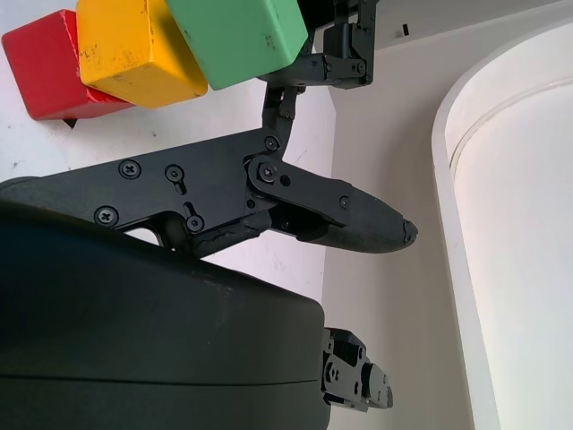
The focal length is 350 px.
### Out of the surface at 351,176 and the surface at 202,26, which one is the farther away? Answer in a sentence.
Ranking the surface at 351,176 and the surface at 202,26 by depth, the farther comes out as the surface at 351,176.

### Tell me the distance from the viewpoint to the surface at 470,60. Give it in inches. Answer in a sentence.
The range from the camera to the surface at 470,60 is 42.1 in.

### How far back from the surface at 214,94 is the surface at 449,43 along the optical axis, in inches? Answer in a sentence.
From the camera, the surface at 449,43 is more distant than the surface at 214,94 by 28.4 in.

